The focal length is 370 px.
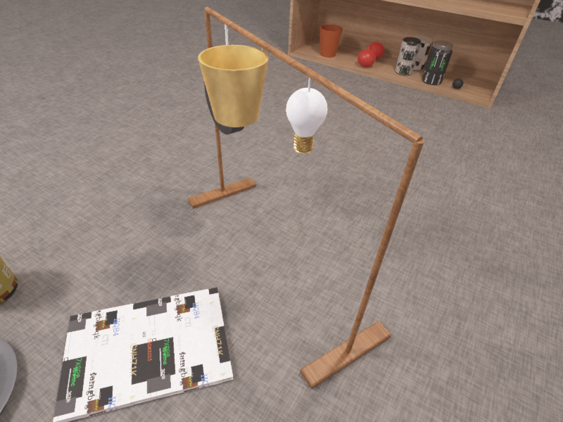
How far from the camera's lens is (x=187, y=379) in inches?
20.93

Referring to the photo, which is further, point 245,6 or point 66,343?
point 245,6

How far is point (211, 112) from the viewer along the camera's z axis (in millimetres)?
667

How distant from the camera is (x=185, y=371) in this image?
0.540 metres

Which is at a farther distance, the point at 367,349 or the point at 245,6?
the point at 245,6

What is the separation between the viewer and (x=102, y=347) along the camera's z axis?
561 millimetres

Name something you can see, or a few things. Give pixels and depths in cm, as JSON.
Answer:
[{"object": "cup", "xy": [234, 86], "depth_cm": 45.3}, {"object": "book", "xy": [142, 354], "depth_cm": 55.7}, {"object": "bulb", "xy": [305, 117], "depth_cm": 43.0}]

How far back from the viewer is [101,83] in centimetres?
127.0

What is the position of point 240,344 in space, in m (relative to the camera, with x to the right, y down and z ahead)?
(-0.066, 0.213, 0.586)

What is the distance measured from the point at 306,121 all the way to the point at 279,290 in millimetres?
343

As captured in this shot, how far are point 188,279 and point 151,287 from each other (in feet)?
0.216

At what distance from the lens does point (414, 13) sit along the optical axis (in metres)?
1.410

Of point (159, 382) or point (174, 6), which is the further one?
point (174, 6)

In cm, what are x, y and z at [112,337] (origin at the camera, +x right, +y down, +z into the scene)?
(-26.4, 19.8, 57.5)

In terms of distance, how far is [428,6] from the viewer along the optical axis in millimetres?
1177

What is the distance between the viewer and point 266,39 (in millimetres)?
1677

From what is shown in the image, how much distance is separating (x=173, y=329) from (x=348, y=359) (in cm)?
27.9

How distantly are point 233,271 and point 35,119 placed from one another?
0.832 m
